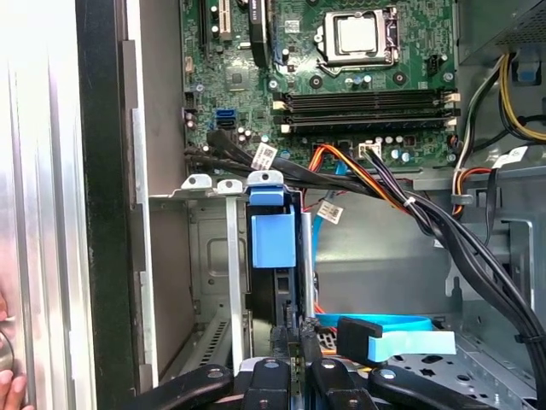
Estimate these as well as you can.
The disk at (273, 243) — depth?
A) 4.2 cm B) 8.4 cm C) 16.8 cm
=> C
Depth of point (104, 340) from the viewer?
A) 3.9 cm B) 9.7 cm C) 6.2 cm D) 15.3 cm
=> D
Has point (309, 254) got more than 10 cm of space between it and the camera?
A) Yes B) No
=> A
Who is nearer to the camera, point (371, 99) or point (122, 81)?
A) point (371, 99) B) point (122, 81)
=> B
